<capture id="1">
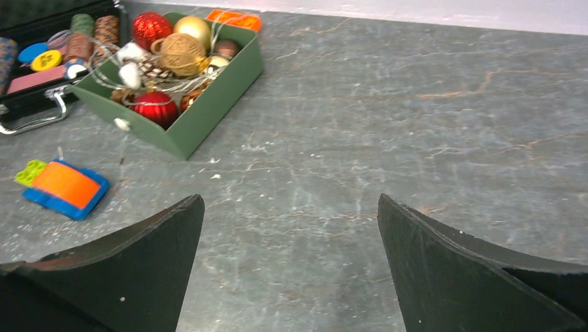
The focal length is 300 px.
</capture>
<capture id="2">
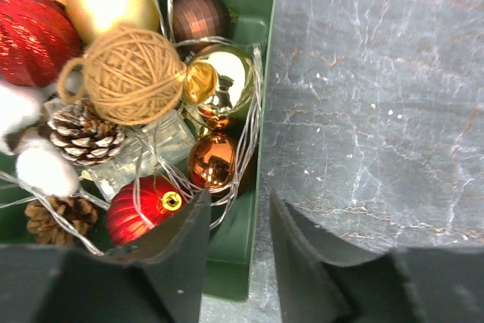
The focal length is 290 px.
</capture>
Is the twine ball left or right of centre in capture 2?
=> left
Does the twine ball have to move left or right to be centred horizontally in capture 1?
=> right
